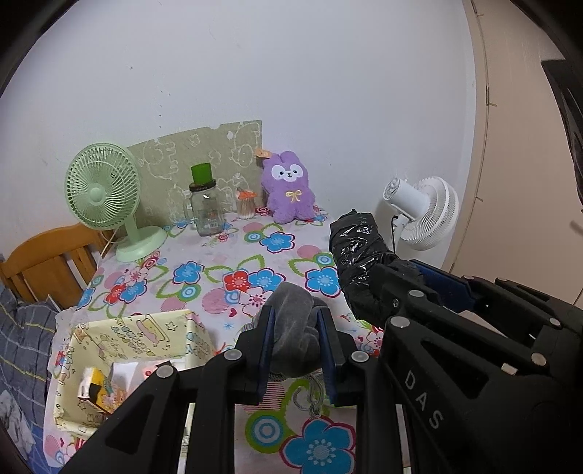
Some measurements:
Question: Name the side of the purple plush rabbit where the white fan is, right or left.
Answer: right

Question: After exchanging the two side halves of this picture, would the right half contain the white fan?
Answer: no

